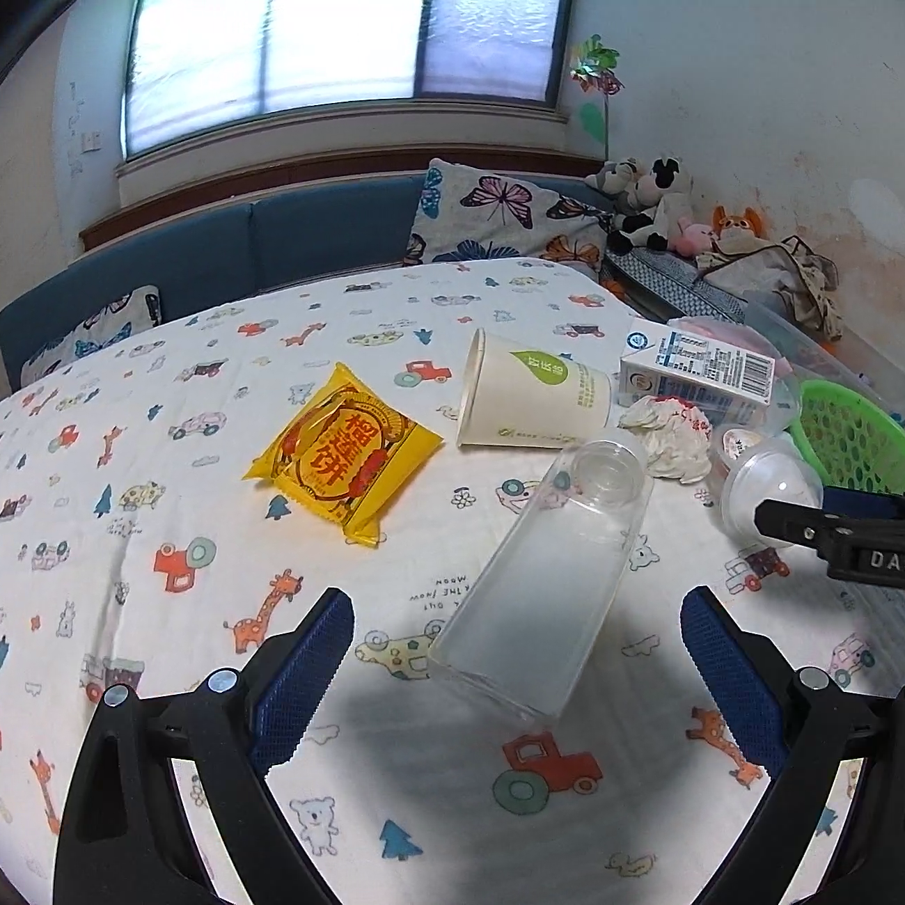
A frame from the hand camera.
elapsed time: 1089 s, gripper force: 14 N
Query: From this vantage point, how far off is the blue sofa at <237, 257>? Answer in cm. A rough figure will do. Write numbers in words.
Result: eighty-nine centimetres
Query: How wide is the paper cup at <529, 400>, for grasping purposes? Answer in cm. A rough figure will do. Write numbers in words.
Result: six centimetres
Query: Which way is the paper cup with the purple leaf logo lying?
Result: The leaf logo on the cup is green, not purple, and the cup lies on its side with its open end to the left.
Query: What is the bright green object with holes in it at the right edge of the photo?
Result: A plastic basket
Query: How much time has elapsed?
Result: 1089 s
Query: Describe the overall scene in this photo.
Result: A black gripper with blue pads reaches over a surface covered by a white cloth printed with cartoon animals and vehicles. Several pieces of packaging and disposable containers lie on the cloth. Behind it are a long cushioned seat, patterned pillows, stuffed toys and a bright window.
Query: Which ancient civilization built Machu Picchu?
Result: Machu Picchu was built by the Inca in the fifteenth century.
